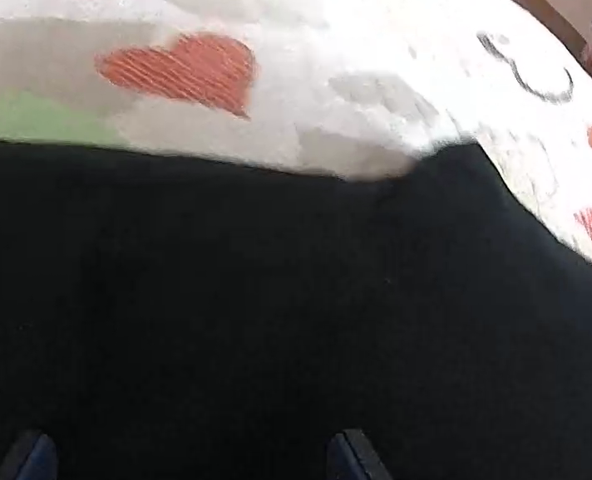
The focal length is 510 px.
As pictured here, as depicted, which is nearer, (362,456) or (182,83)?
(362,456)

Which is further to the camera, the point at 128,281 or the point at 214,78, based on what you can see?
the point at 214,78

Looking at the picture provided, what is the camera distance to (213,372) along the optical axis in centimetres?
14.6

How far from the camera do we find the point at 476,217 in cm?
21.7

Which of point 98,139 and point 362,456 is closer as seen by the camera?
point 362,456

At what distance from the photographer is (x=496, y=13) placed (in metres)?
0.500

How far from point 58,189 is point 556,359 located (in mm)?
202

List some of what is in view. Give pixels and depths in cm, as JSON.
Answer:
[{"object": "heart-patterned quilted bedspread", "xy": [185, 10], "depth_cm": 32.2}, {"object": "black fabric pants", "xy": [218, 392], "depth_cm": 14.2}]

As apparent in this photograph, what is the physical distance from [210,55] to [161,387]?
22.0 cm

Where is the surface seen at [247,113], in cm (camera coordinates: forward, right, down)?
(26.2, -2.4, -6.6)

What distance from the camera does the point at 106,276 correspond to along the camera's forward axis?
15.3 cm

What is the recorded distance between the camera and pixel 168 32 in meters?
0.301

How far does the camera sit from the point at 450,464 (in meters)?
0.149

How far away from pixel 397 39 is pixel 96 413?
13.66 inches

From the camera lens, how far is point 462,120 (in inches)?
12.49

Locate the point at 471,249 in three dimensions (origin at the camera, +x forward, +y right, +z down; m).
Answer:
(0.205, 0.074, 0.002)

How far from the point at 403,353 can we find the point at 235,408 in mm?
61

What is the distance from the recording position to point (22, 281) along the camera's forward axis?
14.2 cm
